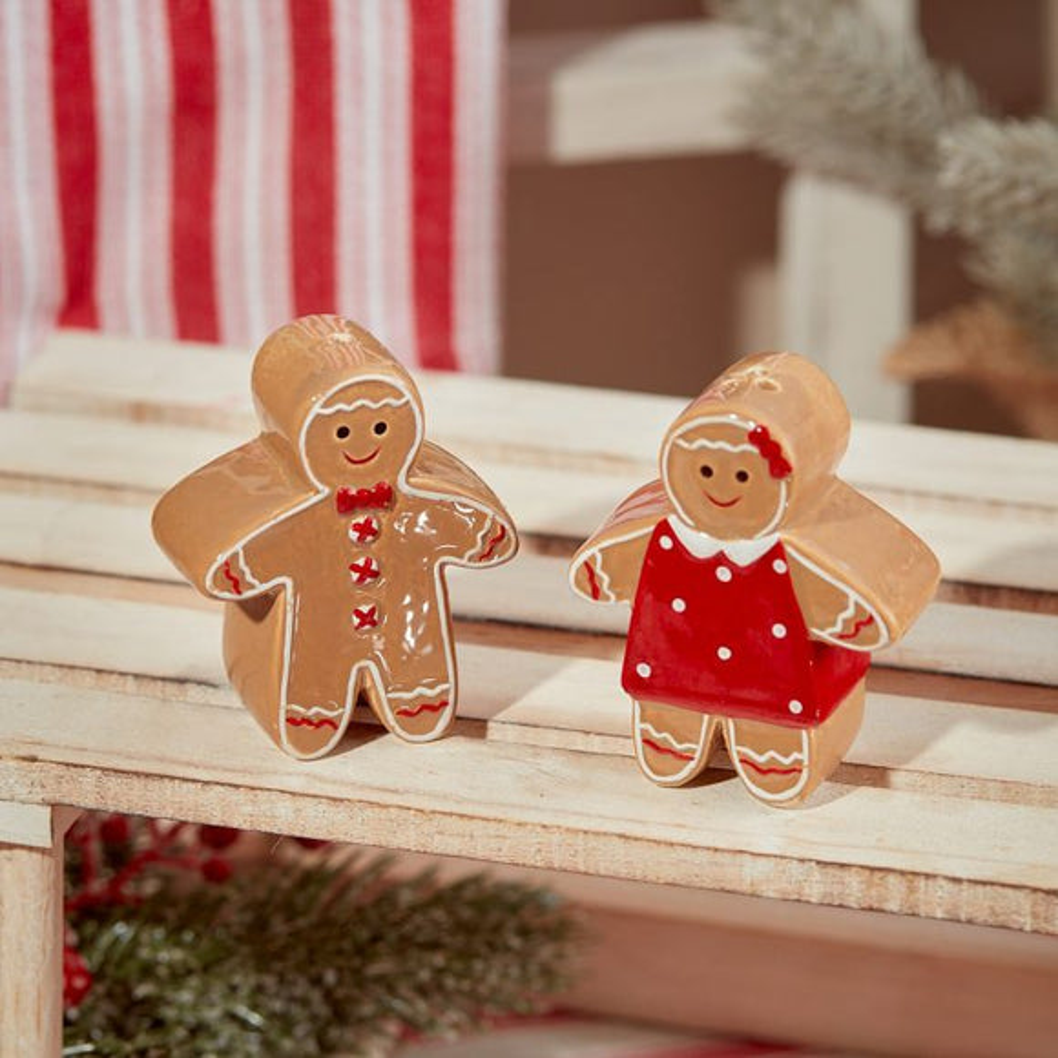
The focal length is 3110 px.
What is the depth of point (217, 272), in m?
0.89
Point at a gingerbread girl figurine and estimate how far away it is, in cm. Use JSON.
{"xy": [754, 586], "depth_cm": 61.3}
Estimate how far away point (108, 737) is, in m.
0.66
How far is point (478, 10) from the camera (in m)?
0.86
